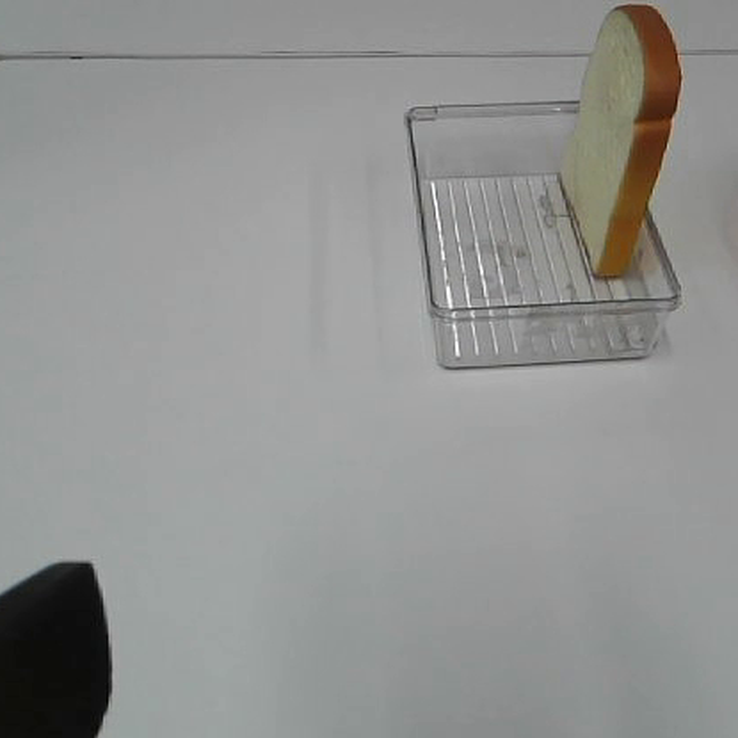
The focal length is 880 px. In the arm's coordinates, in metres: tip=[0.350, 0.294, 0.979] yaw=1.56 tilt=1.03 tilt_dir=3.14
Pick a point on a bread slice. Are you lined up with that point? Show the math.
Bread slice: at (632, 80)
Going straight down, the gripper lands: below the image
Offset right in the image: about 0.092 m
Offset up in the image: about 0.358 m
Image right, in the arm's axes = (cos(yaw), sin(yaw)) = (cos(1.56), sin(1.56)) = (0.011, 1.000)
Image up, in the arm's axes = (-sin(yaw), cos(yaw)) = (-1.000, 0.011)
Move = offset right * image right + offset up * image up = 0.092 * (0.011, 1.000) + 0.358 * (-1.000, 0.011) = (-0.357, 0.096) m
Target = tip + move = (0.350, 0.294) + (-0.357, 0.096) = (-0.007, 0.390) m
Distance to move = sqrt((-0.357)^2 + 0.096^2) = 0.370 m
Lined up (within 0.02 m)? 0.370 >= 0.02, so no
